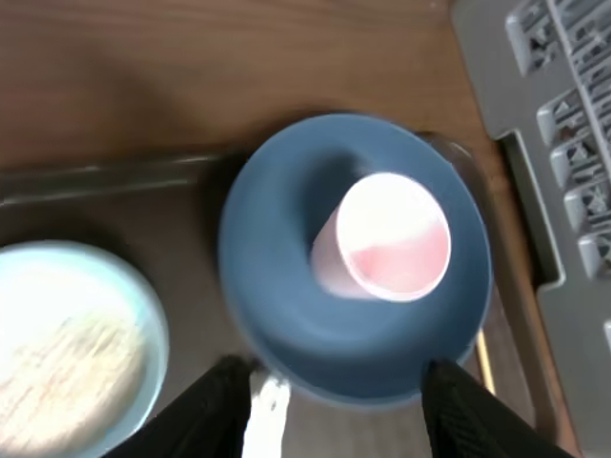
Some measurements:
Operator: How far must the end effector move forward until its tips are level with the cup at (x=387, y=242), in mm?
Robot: Something like 145 millimetres.
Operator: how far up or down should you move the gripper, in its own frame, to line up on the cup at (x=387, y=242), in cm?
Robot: The gripper's vertical error to the cup at (x=387, y=242), expressed in its own frame, is 4.2 centimetres down.
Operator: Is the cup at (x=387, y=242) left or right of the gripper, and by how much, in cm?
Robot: Roughly 3.3 centimetres to the right.
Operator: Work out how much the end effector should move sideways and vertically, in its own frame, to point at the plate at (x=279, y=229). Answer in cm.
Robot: It's 3.9 centimetres to the left and 6.3 centimetres down in the gripper's frame.
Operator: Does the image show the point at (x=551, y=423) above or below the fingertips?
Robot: In the image, the point at (x=551, y=423) is below the fingertips.
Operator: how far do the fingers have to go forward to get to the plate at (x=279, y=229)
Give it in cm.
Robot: Something like 20.5 centimetres.
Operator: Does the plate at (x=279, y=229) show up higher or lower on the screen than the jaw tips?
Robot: In the image, the plate at (x=279, y=229) appears higher than the jaw tips.
